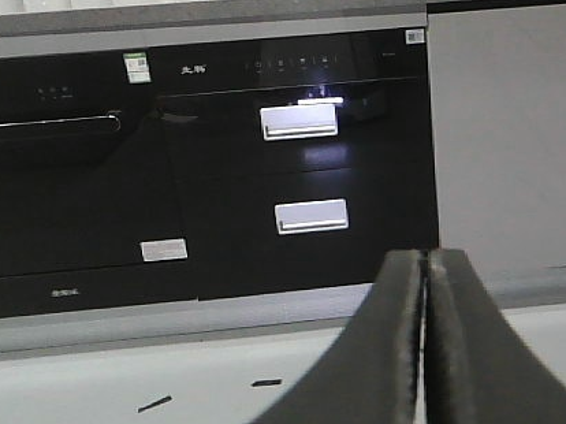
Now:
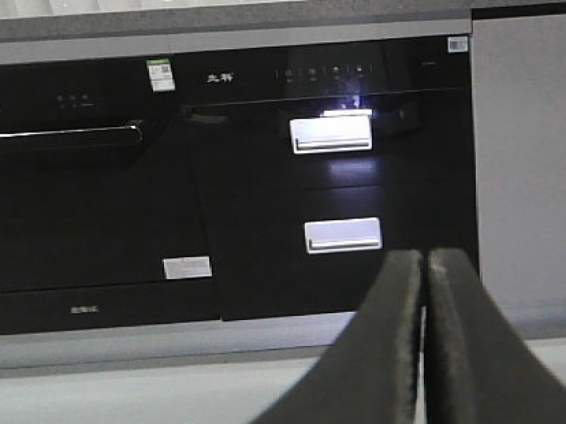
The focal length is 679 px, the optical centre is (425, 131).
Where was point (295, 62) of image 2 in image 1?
[266, 54]
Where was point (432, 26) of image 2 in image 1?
[392, 20]
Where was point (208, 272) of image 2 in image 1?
[184, 254]
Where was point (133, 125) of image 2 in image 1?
[111, 114]
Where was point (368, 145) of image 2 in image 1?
[334, 131]
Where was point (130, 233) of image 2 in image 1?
[109, 218]
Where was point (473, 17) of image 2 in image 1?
[428, 11]
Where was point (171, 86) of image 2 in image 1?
[147, 78]
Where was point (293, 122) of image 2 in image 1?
[263, 110]
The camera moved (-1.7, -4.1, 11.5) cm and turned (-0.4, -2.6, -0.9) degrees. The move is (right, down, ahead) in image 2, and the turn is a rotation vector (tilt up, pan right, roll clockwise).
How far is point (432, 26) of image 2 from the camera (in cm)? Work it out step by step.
Same point in image 1: (392, 20)
Lens distortion: small
Corrected for the turn = (392, 20) rotated by (0.4, 2.6, 0.9) degrees = (425, 15)
Disparity in y = 15 - 26 = -11 px
Pixels from centre = 15 - 131 = -116 px
Depth = (focal length * move down - pixels from centre * move ahead) / disparity = (679 * (-4.1) - (-116) * 11.5) / (-11) = (-2783.9 - (-1334)) / (-11) = -1449.9 / (-11) = 131.8 cm
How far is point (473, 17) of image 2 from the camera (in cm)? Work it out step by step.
Same point in image 1: (428, 11)
Lens distortion: small
Corrected for the turn = (428, 11) rotated by (0.4, 2.6, 0.9) degrees = (461, 6)
Disparity in x = 461 - 473 = -12 px
Pixels from centre = 461 - 425 = 36 px
Depth = (focal length * move right - pixels from centre * move ahead) / disparity = (679 * (-1.7) - 36 * 11.5) / (-12) = (-1154.3 - 414) / (-12) = -1568.3 / (-12) = 130.7 cm
